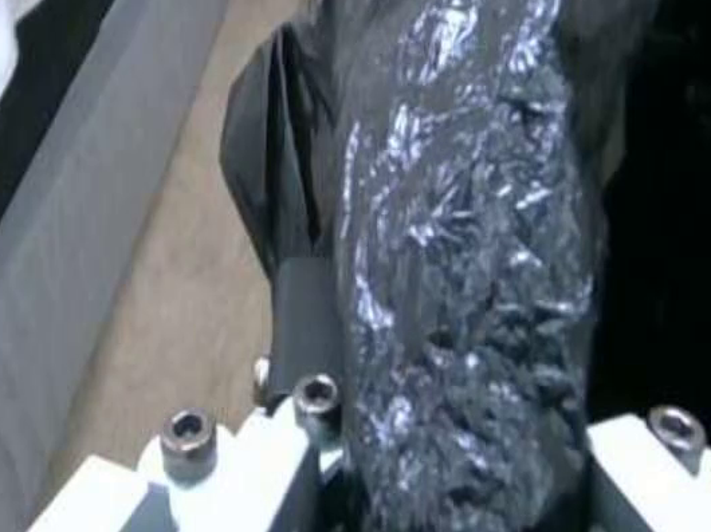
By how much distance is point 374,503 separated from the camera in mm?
81

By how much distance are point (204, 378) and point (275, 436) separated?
0.641 metres

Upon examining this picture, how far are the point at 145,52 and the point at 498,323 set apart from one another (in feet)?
2.611

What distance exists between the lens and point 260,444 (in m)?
0.089

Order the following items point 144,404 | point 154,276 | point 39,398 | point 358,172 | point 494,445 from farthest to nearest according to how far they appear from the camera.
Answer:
1. point 154,276
2. point 144,404
3. point 39,398
4. point 358,172
5. point 494,445

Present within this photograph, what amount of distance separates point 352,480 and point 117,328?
28.01 inches

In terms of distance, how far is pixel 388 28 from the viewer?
0.114m

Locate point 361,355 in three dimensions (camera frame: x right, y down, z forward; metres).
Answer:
(0.001, 0.009, 0.090)

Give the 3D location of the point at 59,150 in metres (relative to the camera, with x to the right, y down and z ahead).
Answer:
(-0.291, -0.085, 0.627)

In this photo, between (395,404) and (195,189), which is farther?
(195,189)

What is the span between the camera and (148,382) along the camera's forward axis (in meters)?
0.703

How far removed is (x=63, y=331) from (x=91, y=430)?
0.288 feet

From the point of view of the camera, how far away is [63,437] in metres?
0.652

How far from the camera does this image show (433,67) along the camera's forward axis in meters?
0.100

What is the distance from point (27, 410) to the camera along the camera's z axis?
57.8 centimetres

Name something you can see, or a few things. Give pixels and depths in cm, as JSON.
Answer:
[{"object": "black liner", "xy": [474, 207], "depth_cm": 8.9}]

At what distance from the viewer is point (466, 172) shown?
0.090 metres

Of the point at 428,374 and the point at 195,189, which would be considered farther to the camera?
the point at 195,189
